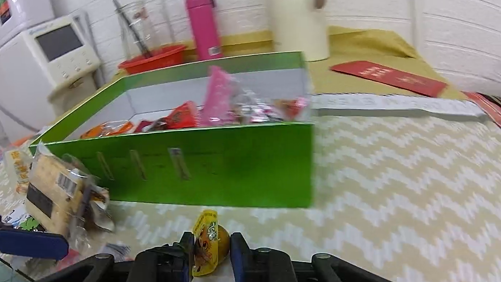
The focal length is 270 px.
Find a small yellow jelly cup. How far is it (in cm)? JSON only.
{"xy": [206, 248], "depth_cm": 13.7}
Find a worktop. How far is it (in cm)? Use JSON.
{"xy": [393, 190], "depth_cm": 17.7}
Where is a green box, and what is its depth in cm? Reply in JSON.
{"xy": [197, 172], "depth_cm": 19.3}
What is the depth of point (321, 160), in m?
0.228
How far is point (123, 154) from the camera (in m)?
0.203
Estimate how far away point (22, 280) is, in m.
0.178
